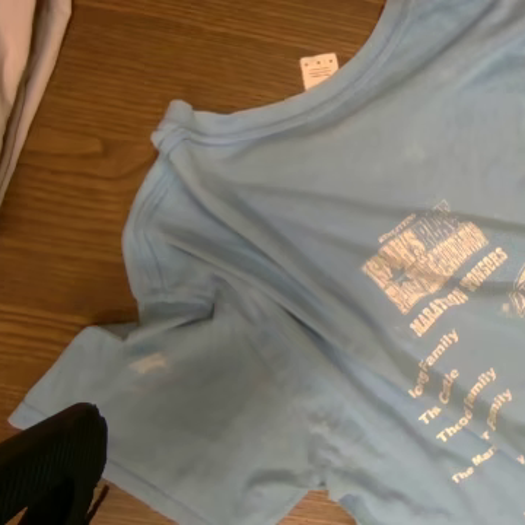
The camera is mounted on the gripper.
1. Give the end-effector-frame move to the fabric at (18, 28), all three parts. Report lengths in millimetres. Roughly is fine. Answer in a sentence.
188 mm left, 75 mm up and 242 mm forward to get there.
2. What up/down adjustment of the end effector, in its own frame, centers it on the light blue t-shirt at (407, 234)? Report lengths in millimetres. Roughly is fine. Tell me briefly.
Shift 60 mm down.
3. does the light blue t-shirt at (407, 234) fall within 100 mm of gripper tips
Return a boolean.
False
